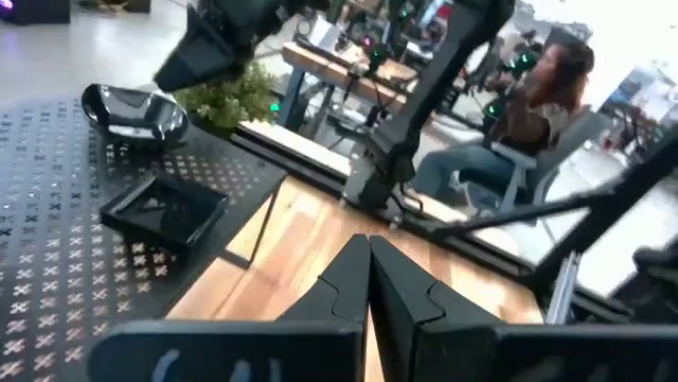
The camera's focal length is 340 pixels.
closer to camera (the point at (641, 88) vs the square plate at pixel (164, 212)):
The square plate at pixel (164, 212).
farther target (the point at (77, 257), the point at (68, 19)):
The point at (68, 19).
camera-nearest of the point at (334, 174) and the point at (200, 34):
The point at (200, 34).
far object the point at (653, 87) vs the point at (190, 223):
The point at (653, 87).
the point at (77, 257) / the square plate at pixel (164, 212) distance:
6cm.
